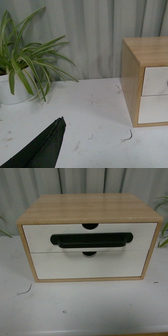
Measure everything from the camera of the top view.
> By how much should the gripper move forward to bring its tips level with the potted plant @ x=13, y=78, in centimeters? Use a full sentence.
Only counting the approach direction, the potted plant @ x=13, y=78 is forward of the fingertip plane by 27 cm.
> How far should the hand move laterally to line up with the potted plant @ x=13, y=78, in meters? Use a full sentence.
The lateral offset of the potted plant @ x=13, y=78 from the gripper fingertips is 0.27 m left.
